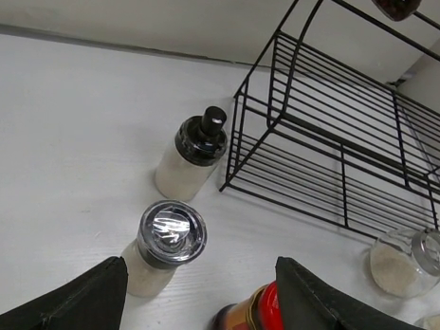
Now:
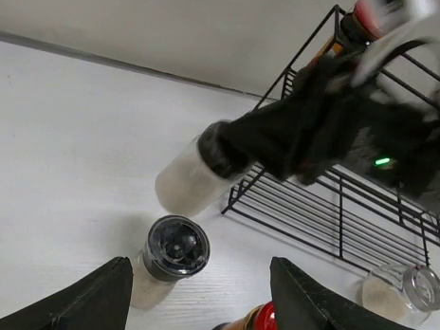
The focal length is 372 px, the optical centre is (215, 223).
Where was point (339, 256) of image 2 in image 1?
[345, 225]
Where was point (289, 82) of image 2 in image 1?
[280, 45]
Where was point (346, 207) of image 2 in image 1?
[349, 174]
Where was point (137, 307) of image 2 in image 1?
[138, 296]
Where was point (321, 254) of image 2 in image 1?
[326, 224]
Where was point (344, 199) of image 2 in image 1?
[346, 166]
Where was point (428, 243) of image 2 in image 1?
[436, 204]
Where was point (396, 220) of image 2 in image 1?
[402, 183]
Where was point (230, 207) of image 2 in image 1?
[228, 183]
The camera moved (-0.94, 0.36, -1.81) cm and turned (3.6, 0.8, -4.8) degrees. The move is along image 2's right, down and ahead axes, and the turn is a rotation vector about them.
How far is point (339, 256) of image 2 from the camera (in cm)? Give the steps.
In image 1: (345, 225)
Lens distortion: small
With the camera's turn undone = (345, 225) rotated by (-3.6, -0.8, 4.8) degrees = (338, 259)
Parallax in y = 259 - 256 = 3 px, too small to triangulate
Depth by eye ~ 61.4 cm
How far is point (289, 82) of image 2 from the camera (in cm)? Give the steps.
In image 1: (280, 45)
Lens distortion: small
With the camera's turn undone = (280, 45) rotated by (-3.6, -0.8, 4.8) degrees = (286, 79)
Parallax in x = 286 - 289 = -3 px, too small to triangulate
Depth by eye ~ 56.1 cm
